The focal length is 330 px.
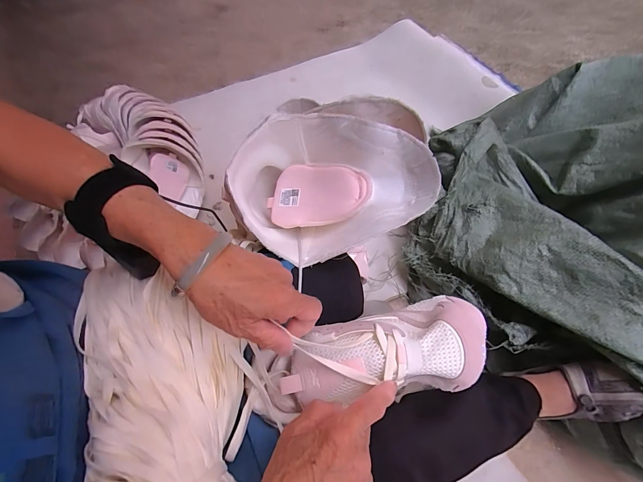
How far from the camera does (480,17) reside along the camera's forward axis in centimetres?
109.8

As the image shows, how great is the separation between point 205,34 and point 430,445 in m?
1.284

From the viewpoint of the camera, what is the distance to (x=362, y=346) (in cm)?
30.8

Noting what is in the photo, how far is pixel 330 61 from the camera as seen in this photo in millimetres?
991

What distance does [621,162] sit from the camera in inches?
23.32

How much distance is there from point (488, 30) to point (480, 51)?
4.07 inches

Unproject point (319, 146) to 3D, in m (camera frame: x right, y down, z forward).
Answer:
(-0.002, -0.112, 0.385)

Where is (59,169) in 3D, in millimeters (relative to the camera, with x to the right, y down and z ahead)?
(-189, -52, 235)

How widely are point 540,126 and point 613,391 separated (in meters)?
0.530

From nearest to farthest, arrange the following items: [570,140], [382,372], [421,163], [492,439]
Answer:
[382,372] < [421,163] < [492,439] < [570,140]

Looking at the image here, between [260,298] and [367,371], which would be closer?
[260,298]

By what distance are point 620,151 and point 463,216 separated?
302 millimetres

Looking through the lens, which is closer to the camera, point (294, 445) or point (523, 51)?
point (294, 445)

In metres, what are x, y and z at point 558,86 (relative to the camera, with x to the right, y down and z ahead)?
(0.500, -0.327, 0.690)

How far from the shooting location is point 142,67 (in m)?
1.019

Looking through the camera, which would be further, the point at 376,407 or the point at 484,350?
the point at 484,350

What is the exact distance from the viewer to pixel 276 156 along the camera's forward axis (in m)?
0.405

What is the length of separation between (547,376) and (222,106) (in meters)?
1.019

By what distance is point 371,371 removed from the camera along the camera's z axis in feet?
0.992

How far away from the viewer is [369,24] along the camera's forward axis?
1.112m

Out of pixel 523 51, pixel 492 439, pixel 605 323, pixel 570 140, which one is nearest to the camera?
pixel 492 439

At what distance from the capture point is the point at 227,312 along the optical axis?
0.799 feet

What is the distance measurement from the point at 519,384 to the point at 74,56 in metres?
1.645
